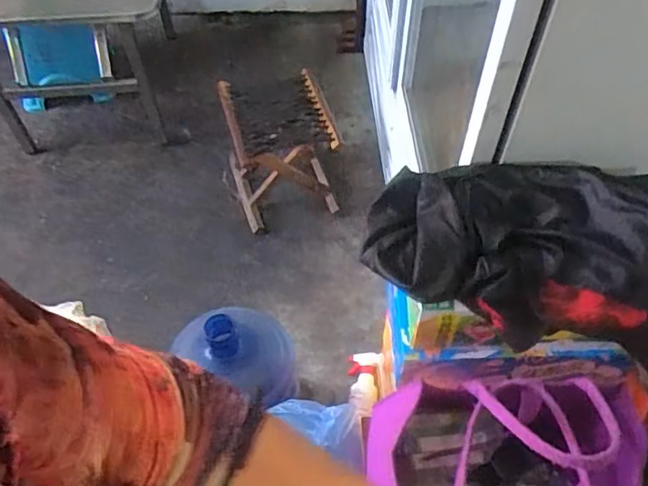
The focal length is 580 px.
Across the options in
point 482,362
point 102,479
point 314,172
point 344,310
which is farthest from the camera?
point 314,172

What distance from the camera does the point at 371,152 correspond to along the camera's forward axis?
1828 mm

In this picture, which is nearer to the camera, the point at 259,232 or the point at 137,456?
the point at 137,456

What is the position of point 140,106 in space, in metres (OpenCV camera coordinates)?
(-0.570, -0.417, 1.850)

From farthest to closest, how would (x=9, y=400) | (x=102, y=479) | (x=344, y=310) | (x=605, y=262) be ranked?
(x=344, y=310) → (x=605, y=262) → (x=102, y=479) → (x=9, y=400)

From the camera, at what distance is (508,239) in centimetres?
73.5

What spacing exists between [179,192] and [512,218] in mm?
1198

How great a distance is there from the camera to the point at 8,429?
0.230 metres

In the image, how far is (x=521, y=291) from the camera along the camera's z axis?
71.2 centimetres

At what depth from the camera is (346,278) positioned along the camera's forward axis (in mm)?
1612

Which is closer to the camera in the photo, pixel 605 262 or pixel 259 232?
pixel 605 262

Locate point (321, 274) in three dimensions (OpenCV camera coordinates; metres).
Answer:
(-0.006, 0.090, 1.626)

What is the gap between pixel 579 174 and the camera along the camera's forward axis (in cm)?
77.3

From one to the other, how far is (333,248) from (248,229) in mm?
247

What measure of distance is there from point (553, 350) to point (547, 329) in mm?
139

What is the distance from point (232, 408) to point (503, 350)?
556mm

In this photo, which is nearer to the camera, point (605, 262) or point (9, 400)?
point (9, 400)

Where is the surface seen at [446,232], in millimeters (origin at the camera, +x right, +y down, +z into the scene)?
(155, -11, 735)

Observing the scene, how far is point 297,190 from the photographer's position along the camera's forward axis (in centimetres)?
179.0

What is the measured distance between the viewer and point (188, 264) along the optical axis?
5.383ft

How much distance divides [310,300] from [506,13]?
39.30 inches

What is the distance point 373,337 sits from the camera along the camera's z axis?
1484 millimetres

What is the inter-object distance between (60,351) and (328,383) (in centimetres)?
117.6
